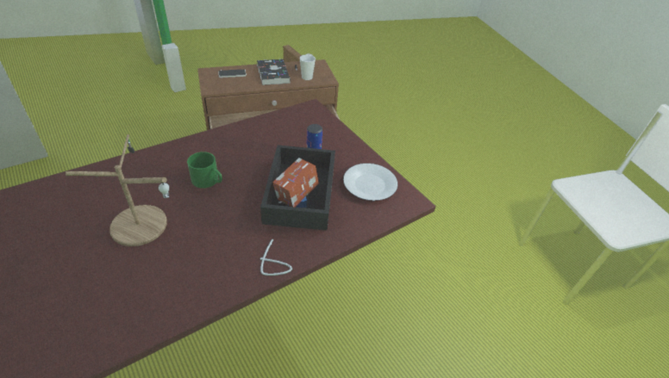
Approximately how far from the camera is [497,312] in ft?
6.612

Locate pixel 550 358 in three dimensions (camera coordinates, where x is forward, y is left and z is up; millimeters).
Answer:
(1865, -957, -753)

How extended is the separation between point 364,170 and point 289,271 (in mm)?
494

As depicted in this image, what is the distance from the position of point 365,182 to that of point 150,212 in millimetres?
688

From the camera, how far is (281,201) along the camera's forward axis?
4.416 ft

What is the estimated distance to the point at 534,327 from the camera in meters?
1.972

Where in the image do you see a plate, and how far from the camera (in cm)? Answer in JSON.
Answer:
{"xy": [370, 182], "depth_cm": 145.3}

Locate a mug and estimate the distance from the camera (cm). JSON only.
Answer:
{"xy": [204, 174], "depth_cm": 134.4}

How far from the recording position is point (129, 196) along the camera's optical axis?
1159mm

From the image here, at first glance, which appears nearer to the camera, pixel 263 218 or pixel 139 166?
pixel 263 218

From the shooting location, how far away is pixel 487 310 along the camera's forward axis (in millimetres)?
2022

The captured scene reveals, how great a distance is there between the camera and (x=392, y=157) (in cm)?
283.0

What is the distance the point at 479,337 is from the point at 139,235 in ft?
4.955

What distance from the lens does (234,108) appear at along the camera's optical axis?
2247 millimetres

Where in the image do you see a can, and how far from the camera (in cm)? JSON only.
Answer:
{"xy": [314, 136], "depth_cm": 143.3}

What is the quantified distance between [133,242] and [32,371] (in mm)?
372

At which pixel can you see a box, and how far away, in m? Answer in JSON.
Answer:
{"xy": [296, 182], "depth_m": 1.258}

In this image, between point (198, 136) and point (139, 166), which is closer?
point (139, 166)

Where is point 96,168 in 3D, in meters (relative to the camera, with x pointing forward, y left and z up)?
(1.414, 0.792, 0.069)

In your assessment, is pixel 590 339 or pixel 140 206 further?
pixel 590 339

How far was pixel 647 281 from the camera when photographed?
87.27 inches
